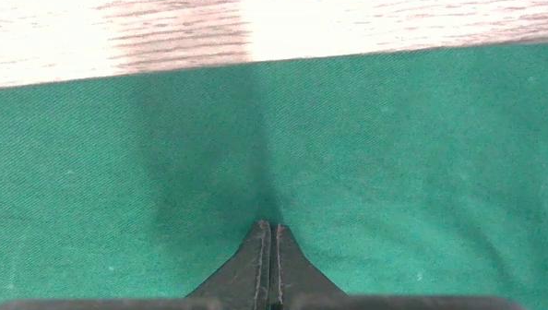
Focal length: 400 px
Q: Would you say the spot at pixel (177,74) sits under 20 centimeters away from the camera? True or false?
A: True.
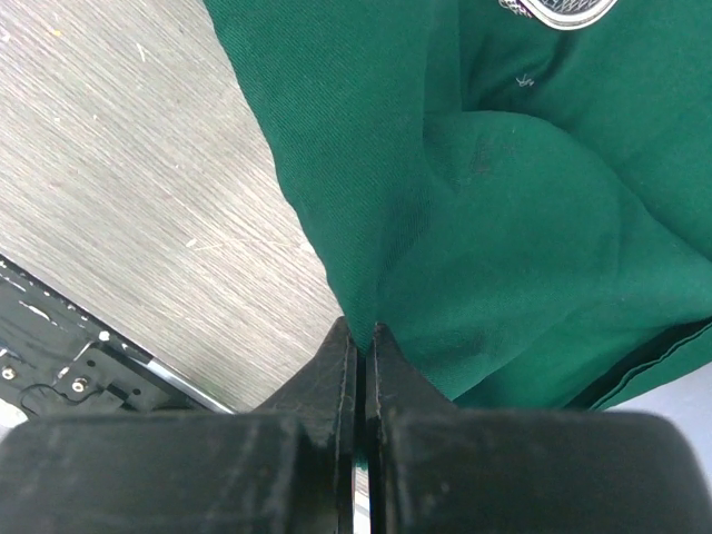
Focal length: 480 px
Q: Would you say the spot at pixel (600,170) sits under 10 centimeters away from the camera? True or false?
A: False.
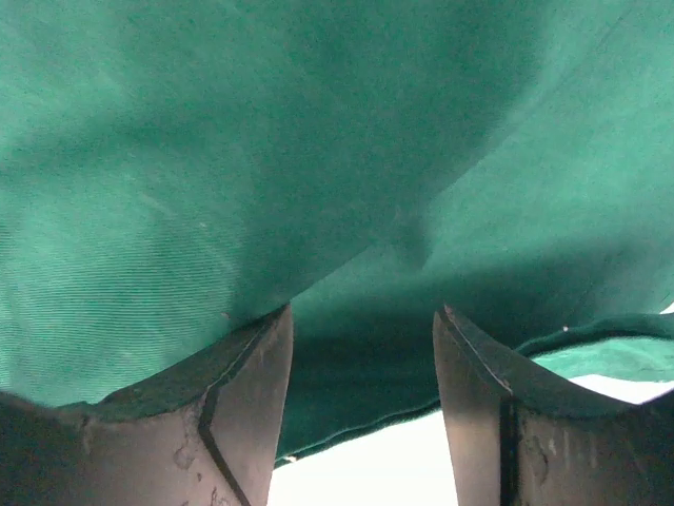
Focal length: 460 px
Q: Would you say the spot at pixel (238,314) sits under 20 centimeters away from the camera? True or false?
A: True.
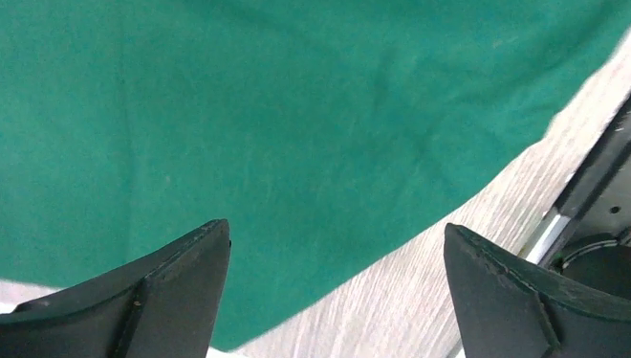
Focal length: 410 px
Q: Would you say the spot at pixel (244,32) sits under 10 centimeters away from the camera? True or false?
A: False.
